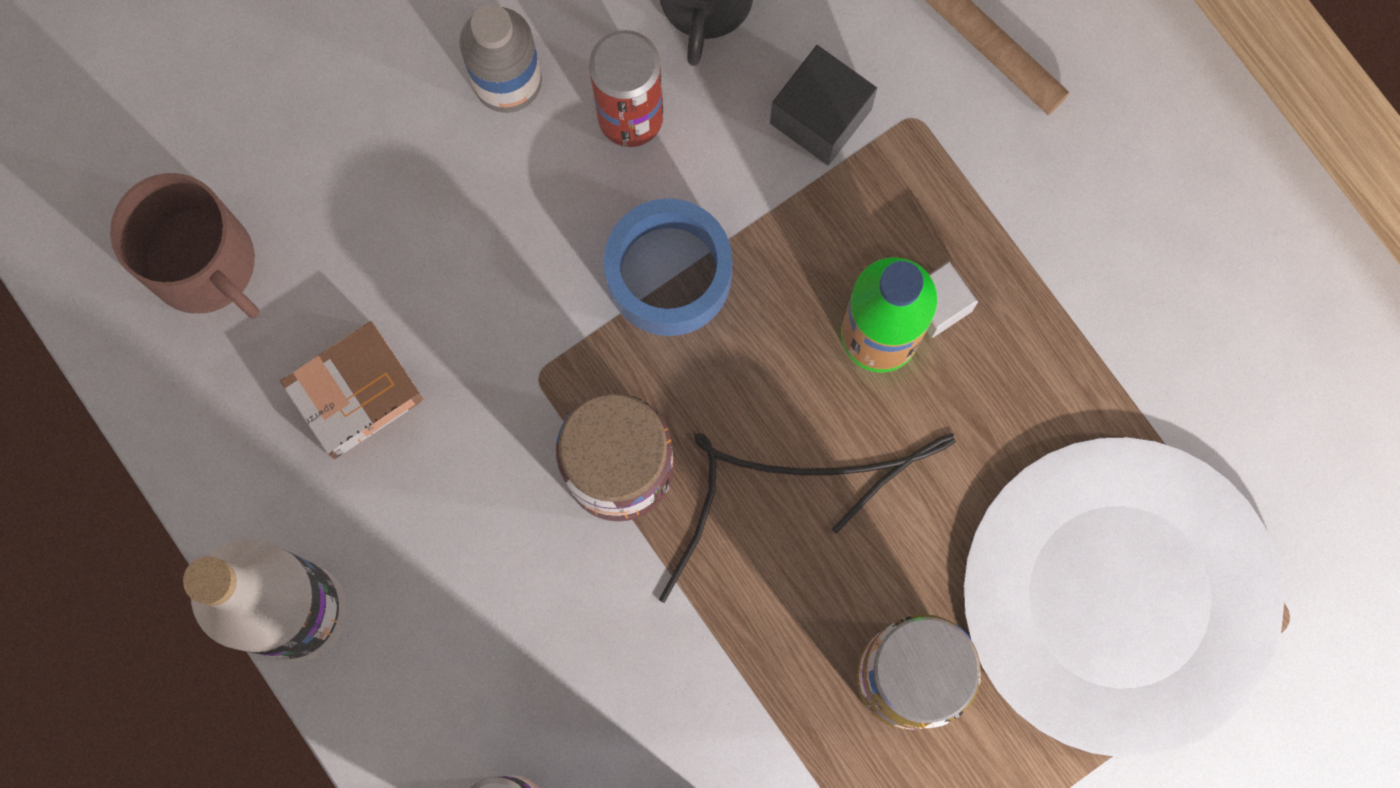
[request] The mug at pixel [705, 20]: more than 400 centimetres from the lens or not? Return a boolean.
[reply] False
[request] what is distance between the block at pixel [822, 105] and the mug at pixel [705, 20]
[reply] 12 centimetres
[request] So how far away from us is the block at pixel [822, 105] in this picture?
[reply] 162 centimetres
[request] I'd like the distance from the camera to the can at pixel [627, 88].
[reply] 154 centimetres
[request] Measure the straight-line distance from the can at pixel [627, 88] to the jar at pixel [919, 673].
[reply] 48 centimetres
